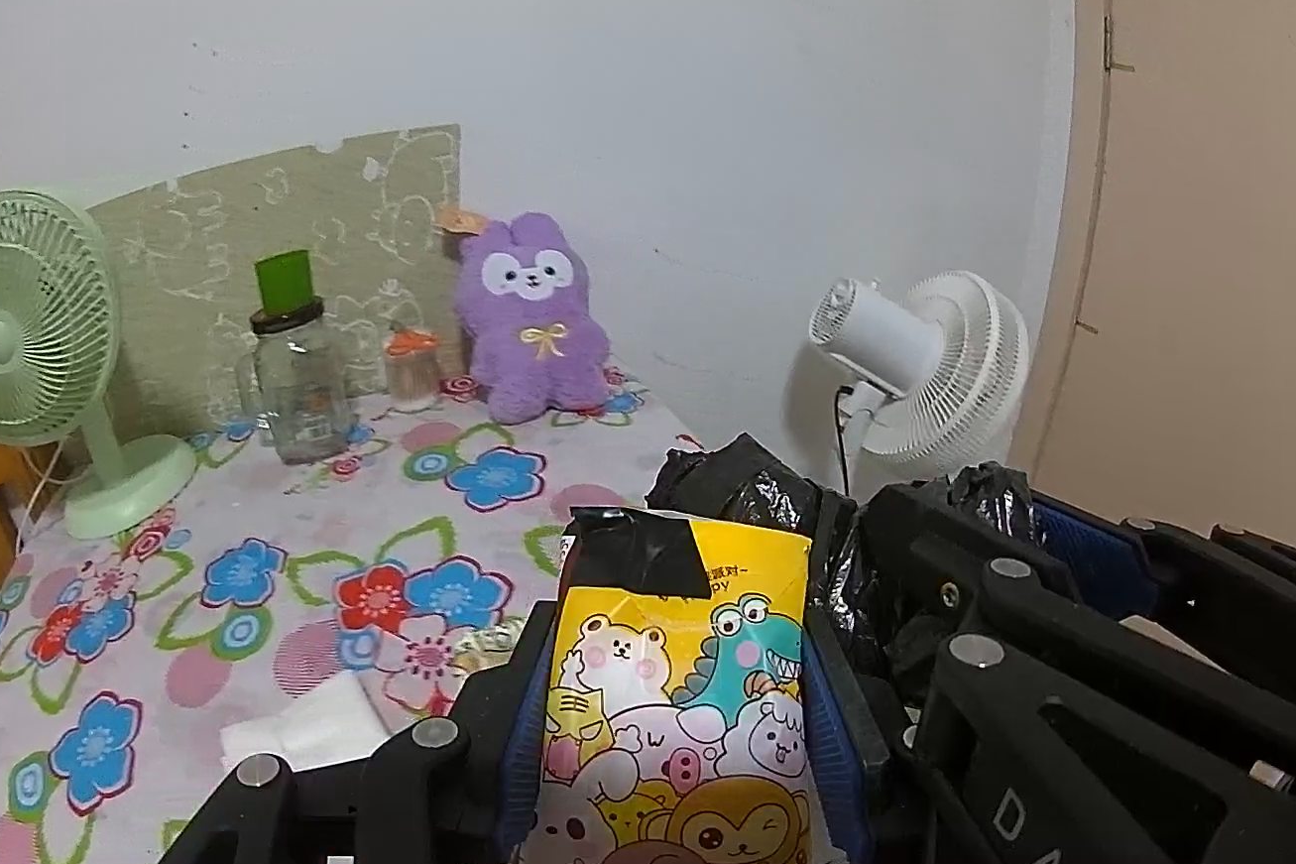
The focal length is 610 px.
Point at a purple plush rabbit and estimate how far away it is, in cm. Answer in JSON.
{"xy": [522, 298], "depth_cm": 54.7}
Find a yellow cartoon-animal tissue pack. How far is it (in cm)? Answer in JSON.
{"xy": [676, 786], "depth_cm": 9.0}
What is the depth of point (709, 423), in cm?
85.7
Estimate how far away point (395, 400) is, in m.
0.577
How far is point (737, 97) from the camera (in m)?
0.643
